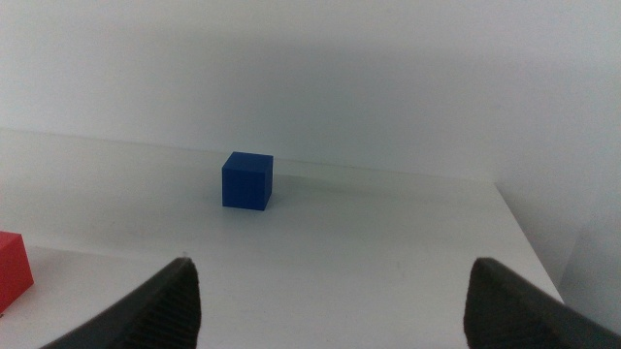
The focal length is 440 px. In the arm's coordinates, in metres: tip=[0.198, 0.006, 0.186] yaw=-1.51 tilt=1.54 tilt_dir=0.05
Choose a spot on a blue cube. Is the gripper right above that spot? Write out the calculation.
Blue cube: pixel (247, 181)
Where the gripper would land: below the image
Gap right in the image: about -0.069 m
Gap up in the image: about 0.363 m
Image right, in the arm's axes = (cos(yaw), sin(yaw)) = (cos(-1.51), sin(-1.51)) = (0.061, -0.998)
Image up, in the arm's axes = (-sin(yaw), cos(yaw)) = (0.998, 0.061)
Move = gap right * image right + gap up * image up = -0.069 * (0.061, -0.998) + 0.363 * (0.998, 0.061) = (0.358, 0.091) m
New position = tip + move = (0.198, 0.006) + (0.358, 0.091) = (0.556, 0.097) m
Length of the move = sqrt(0.358^2 + 0.091^2) = 0.369 m
Lined up (within 0.02 m)? 0.369 >= 0.02, so no
